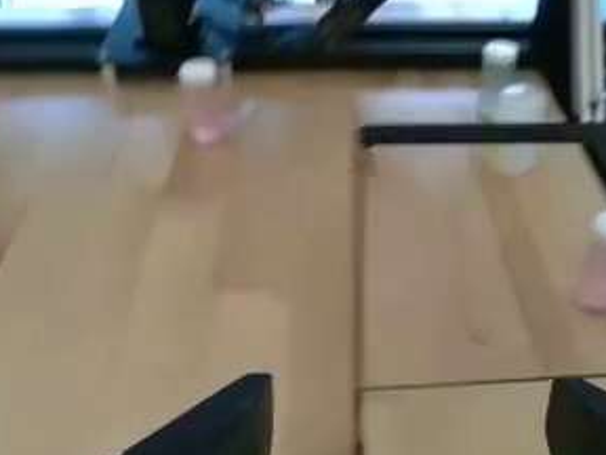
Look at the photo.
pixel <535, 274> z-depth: 17.0 inches.
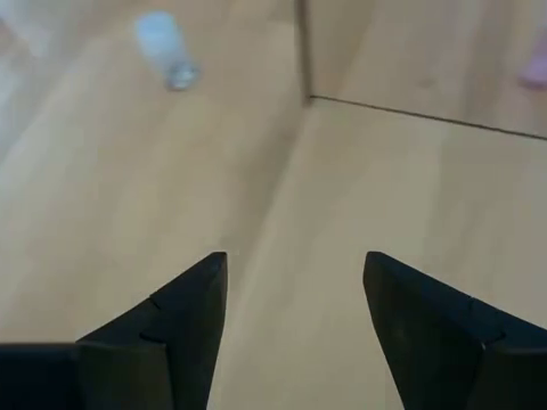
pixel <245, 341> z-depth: 8.1 inches.
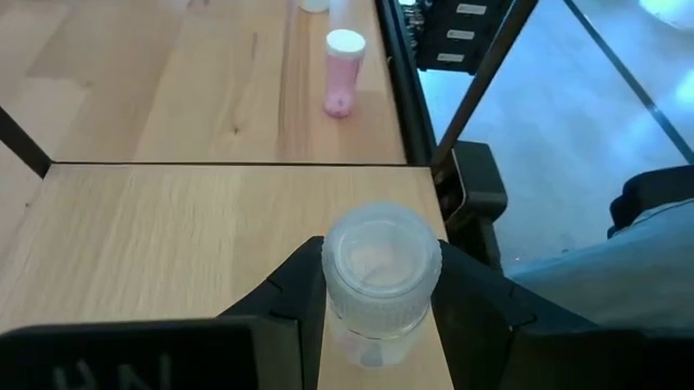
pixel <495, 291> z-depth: 2.8 inches.
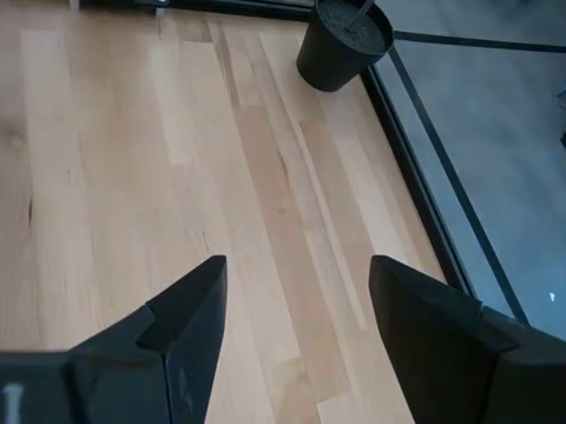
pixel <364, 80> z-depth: 25.3 inches.
